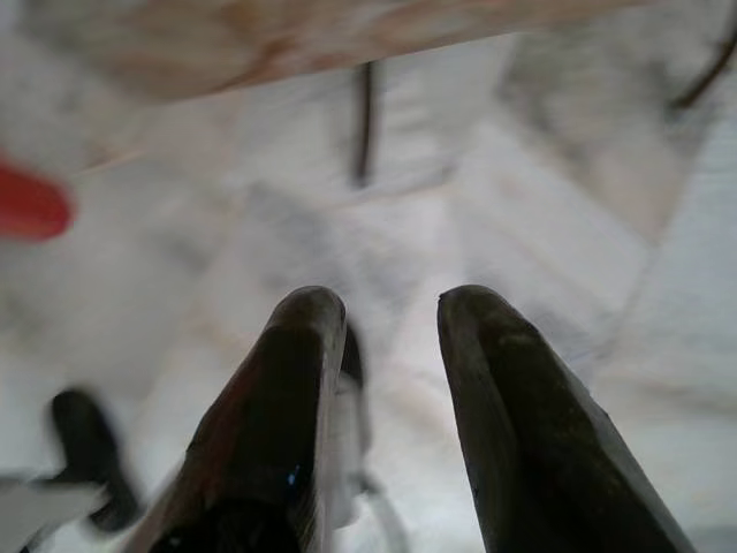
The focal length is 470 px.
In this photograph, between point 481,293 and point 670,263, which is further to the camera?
point 670,263

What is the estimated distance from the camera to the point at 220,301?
25.08 inches

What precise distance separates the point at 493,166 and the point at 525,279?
0.17 metres

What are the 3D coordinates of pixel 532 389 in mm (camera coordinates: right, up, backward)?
(22, -16, -62)

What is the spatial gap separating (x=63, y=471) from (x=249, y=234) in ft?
1.24

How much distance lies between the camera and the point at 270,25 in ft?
1.00

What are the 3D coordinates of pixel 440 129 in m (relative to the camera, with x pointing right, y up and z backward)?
(0.105, 0.200, -0.650)

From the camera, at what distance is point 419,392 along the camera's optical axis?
2.104 ft

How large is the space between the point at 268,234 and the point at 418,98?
0.923 feet

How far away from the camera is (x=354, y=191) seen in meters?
0.65

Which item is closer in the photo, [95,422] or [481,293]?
[481,293]

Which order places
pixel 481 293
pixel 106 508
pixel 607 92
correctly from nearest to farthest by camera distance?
pixel 481 293, pixel 106 508, pixel 607 92

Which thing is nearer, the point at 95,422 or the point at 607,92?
the point at 95,422

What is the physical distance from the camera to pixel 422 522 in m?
0.63

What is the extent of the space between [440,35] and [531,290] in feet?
1.30

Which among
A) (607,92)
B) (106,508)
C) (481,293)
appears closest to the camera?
(481,293)

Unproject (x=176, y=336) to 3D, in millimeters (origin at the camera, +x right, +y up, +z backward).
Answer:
(-255, -87, -632)

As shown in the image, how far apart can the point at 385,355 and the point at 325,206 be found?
8.70 inches

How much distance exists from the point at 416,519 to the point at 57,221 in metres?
0.63

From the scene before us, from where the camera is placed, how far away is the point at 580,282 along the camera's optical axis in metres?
0.66

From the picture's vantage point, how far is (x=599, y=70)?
73.3cm

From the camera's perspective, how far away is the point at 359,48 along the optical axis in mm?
362

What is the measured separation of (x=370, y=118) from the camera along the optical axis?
0.52 metres
